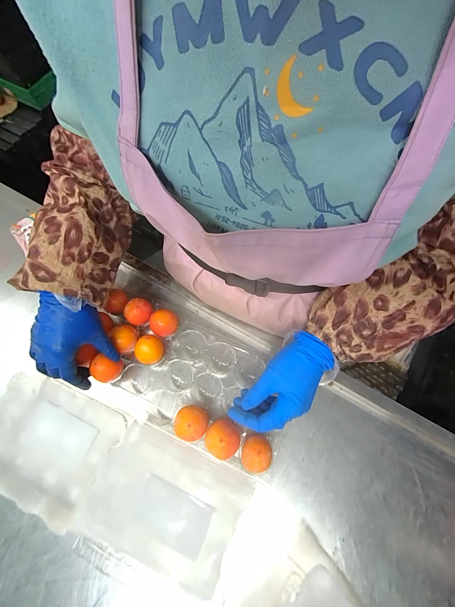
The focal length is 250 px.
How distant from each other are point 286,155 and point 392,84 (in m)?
0.053

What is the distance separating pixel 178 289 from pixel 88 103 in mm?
284

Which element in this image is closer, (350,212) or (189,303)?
(350,212)

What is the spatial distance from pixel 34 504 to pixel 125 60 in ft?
1.541

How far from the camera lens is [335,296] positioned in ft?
0.879

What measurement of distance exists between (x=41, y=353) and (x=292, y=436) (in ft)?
1.123

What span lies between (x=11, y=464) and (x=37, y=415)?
63 mm

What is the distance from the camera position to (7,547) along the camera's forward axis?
32.0 centimetres

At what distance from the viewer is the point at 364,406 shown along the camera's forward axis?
36.1cm

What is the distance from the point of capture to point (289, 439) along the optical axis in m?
0.353

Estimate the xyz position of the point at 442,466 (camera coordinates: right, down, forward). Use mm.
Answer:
(288, 217, 337)

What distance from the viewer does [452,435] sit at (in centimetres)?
33.4

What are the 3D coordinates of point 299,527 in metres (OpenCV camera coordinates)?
(0.092, 0.286, 0.321)

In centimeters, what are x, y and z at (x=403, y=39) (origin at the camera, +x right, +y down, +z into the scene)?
(7.5, -11.3, 10.8)

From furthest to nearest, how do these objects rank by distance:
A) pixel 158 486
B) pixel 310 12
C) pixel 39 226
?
pixel 158 486 → pixel 39 226 → pixel 310 12

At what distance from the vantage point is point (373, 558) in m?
0.306

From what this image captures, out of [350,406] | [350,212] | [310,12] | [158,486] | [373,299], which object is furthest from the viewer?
[350,406]

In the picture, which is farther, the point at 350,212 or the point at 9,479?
the point at 9,479

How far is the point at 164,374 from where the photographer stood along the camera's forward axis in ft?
1.278

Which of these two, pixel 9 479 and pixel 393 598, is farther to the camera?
pixel 9 479

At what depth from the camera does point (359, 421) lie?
1.179 feet

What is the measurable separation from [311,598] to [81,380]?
359 millimetres

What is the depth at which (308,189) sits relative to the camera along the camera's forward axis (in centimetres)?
15.2
